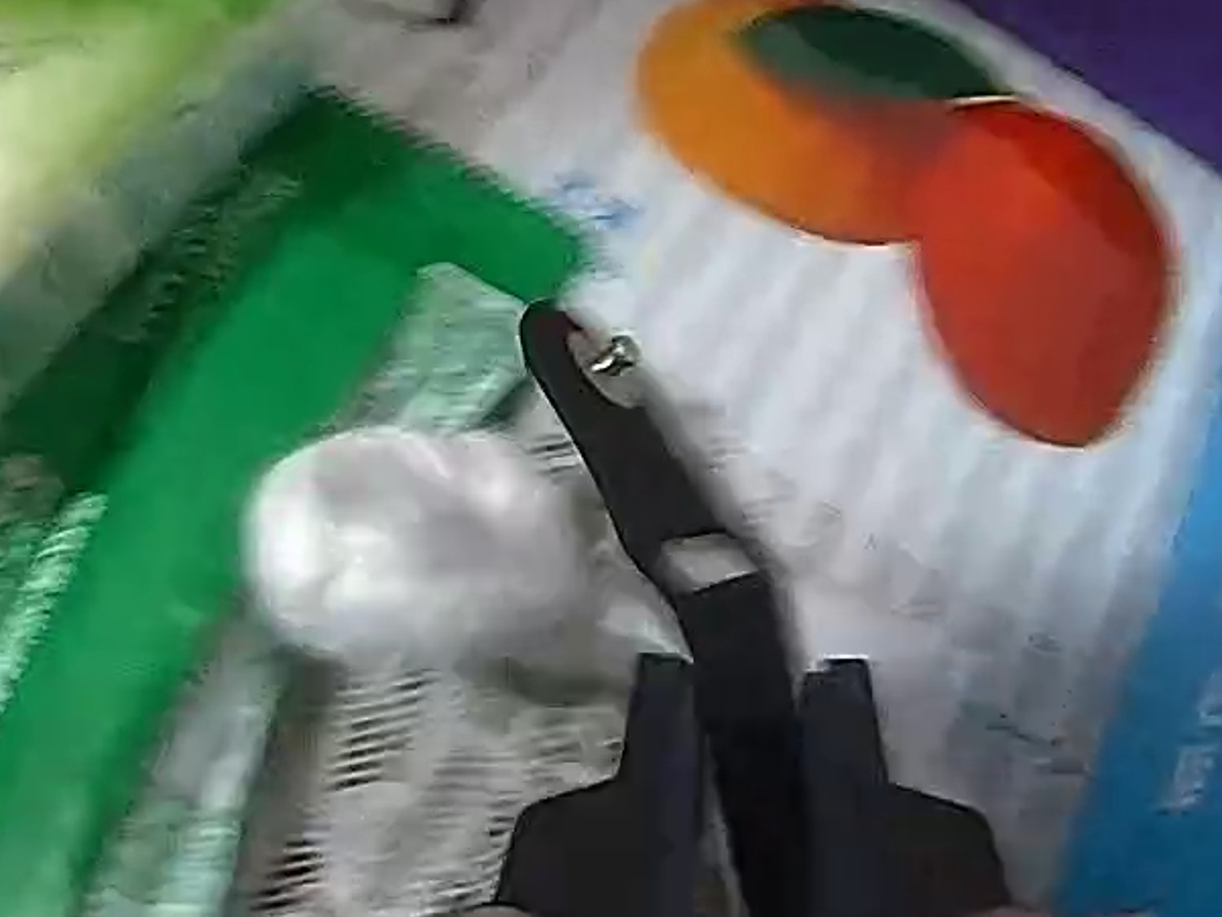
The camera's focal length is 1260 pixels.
Q: Want the white cotton ball closer to the image centre? Push it from which side, right or left?
A) right B) left
A: B
Q: Seen from the camera, does reaching the white cotton ball from its right put the hand between the black strap-like clip and the white cotton ball?
A) yes B) no
A: A
